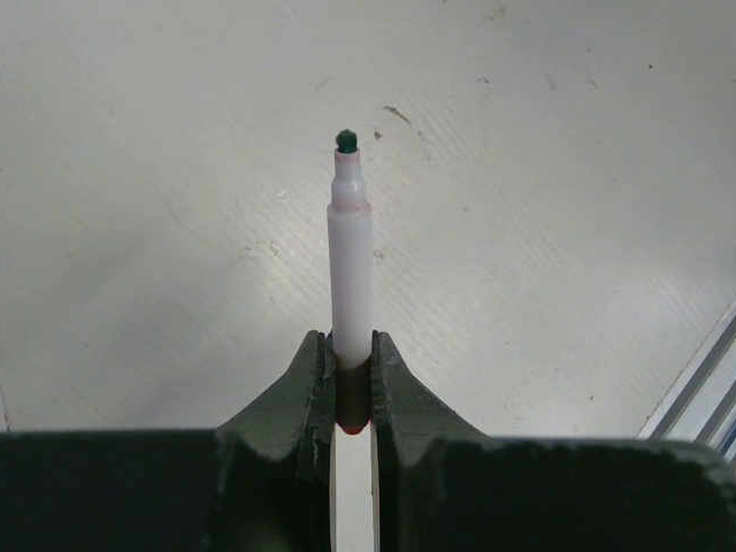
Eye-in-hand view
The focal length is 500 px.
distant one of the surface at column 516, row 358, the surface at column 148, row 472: the surface at column 516, row 358
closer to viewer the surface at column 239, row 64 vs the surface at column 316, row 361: the surface at column 316, row 361
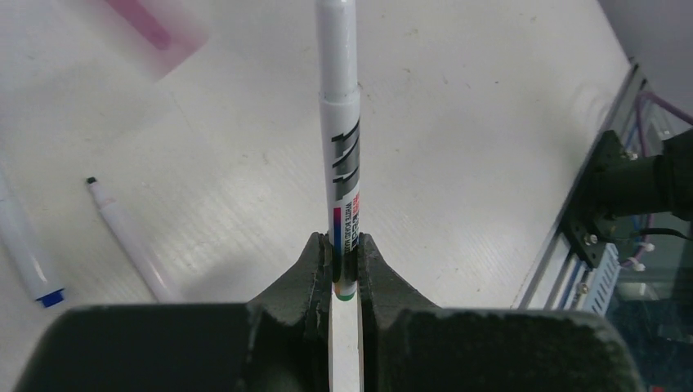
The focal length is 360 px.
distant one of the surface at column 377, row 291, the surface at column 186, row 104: the surface at column 186, row 104
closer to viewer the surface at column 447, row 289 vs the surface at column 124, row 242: the surface at column 124, row 242
